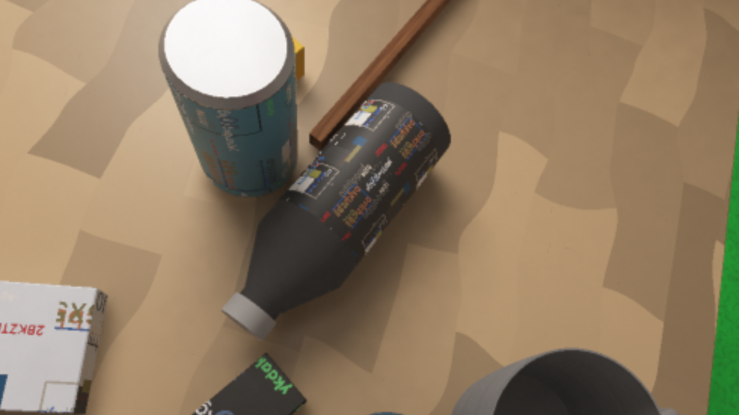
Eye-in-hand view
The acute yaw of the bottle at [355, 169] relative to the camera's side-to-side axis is 54°.
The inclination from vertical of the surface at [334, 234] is 65°.
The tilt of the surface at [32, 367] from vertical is 90°.
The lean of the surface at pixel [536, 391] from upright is 89°.
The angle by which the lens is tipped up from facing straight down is 22°.
